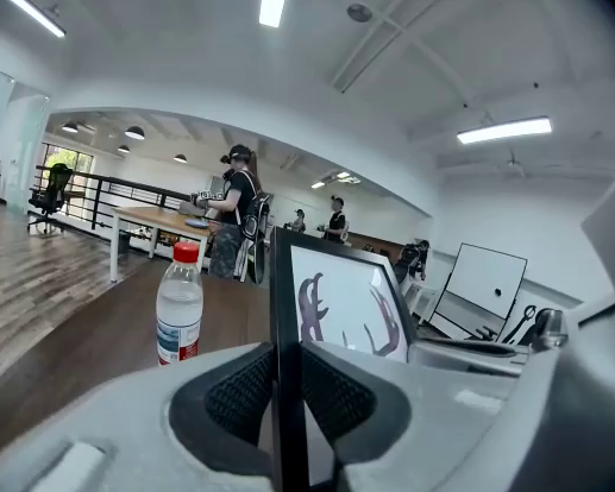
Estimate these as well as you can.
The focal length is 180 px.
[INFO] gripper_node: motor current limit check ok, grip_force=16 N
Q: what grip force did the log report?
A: The log reported a grip force of 16 N.
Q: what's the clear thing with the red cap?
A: A plastic bottle
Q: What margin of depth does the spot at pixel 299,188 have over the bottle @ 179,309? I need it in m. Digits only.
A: 4.7
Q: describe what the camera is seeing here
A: A gripper is closed around the black frame of a picture with dark antler-like shapes, next to a red-capped bottle, in a white room with several people in the background.
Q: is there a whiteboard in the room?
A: Yes, on the right side
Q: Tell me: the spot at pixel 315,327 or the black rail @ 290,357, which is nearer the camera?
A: black rail @ 290,357
